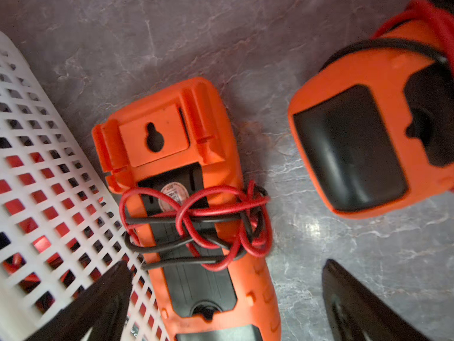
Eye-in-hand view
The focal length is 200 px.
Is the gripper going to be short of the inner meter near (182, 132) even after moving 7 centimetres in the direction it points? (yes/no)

No.

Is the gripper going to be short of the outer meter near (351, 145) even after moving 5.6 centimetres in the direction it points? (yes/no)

No.

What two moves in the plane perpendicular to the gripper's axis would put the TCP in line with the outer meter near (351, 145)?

60 millimetres right, 51 millimetres up.

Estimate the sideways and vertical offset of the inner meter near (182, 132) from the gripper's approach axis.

23 millimetres left, 52 millimetres up.

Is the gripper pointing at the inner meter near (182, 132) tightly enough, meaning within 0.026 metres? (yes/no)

No.

